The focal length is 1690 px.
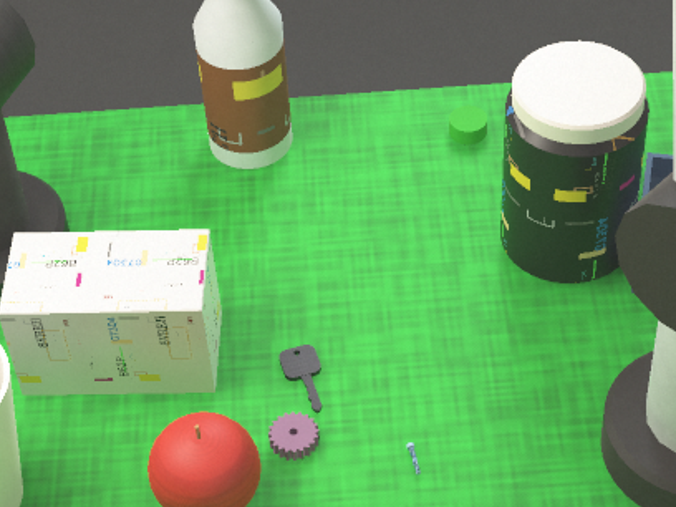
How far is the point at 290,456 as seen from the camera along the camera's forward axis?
3.285 feet

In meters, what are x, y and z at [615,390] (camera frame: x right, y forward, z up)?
(0.161, 0.982, -0.079)

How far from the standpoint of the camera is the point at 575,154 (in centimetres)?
99.6

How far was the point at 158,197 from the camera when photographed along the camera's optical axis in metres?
1.156

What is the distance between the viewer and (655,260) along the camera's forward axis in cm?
84.1

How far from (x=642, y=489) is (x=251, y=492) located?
0.221m

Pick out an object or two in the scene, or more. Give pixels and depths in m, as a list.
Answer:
- cap (468, 125): 1.172 m
- gear (294, 436): 1.002 m
- jar (570, 159): 0.999 m

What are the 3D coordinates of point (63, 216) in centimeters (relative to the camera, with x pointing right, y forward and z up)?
(-17.9, 110.3, 2.4)

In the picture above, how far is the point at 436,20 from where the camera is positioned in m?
2.429

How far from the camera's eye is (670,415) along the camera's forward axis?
933mm

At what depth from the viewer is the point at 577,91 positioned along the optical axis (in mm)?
1005

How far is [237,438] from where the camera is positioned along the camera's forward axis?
0.948m
